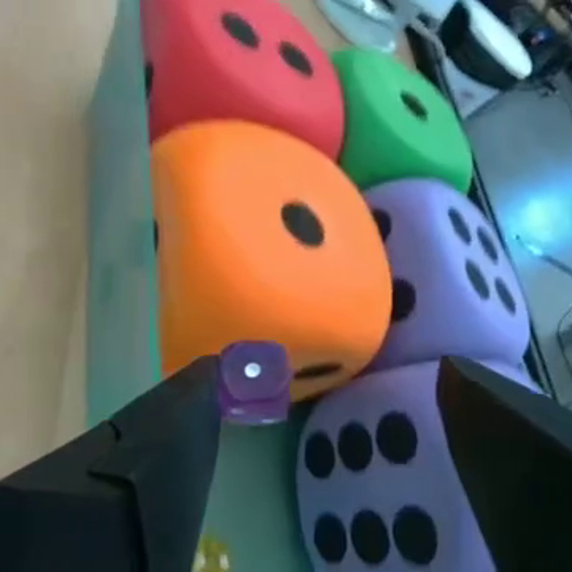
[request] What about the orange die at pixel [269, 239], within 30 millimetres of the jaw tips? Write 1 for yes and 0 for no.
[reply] 0
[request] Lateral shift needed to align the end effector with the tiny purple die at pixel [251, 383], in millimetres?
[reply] It comes to 16 millimetres left.
